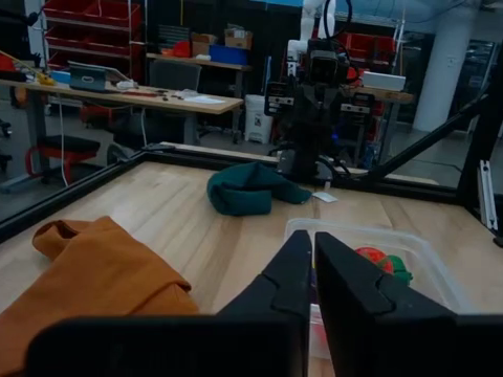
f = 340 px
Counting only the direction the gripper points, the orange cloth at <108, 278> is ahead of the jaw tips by 18.8 cm.
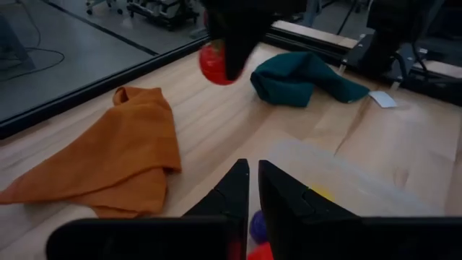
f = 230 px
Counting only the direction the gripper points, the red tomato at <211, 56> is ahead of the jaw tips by 16.5 cm.
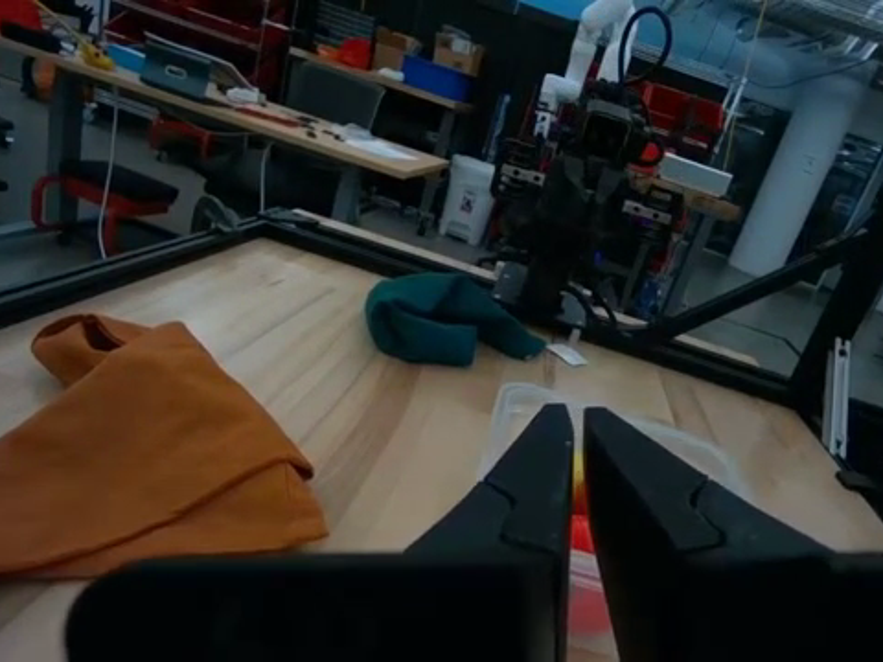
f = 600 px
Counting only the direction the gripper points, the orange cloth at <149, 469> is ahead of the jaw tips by 16.8 cm.
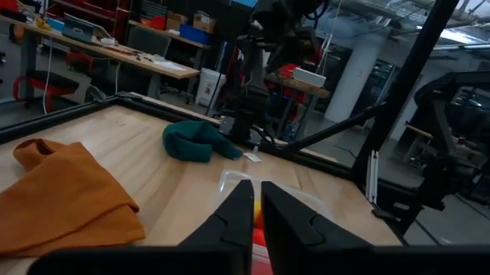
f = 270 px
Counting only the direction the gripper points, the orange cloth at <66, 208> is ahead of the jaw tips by 16.8 cm.
